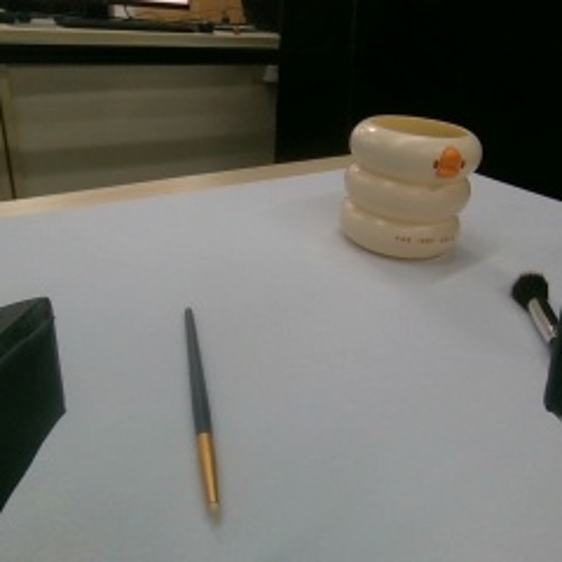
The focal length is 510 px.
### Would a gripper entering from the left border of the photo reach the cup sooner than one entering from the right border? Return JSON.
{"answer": "no"}

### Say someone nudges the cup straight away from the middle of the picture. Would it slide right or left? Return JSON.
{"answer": "right"}

